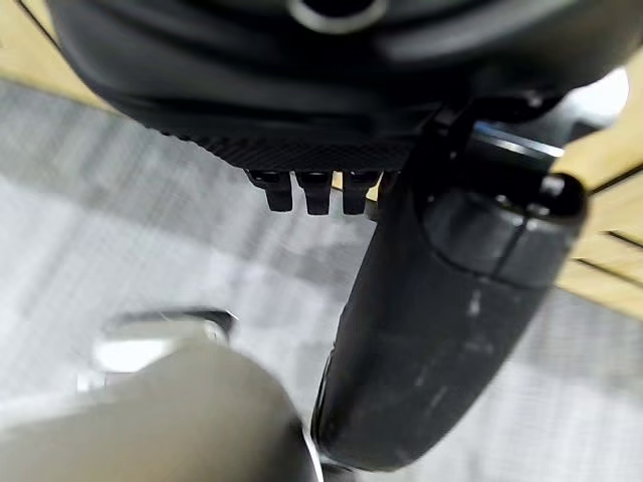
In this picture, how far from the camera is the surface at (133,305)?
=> About 588mm.
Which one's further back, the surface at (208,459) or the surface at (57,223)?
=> The surface at (57,223).
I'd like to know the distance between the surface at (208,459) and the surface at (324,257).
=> About 523mm.
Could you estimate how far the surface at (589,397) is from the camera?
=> About 644mm.
